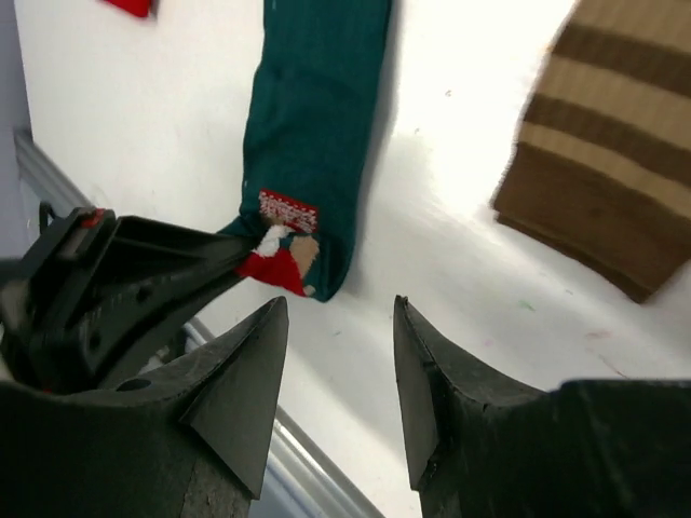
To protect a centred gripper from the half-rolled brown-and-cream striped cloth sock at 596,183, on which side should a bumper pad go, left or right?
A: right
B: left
A
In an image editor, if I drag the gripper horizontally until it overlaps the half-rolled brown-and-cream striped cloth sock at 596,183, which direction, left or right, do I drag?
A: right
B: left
A
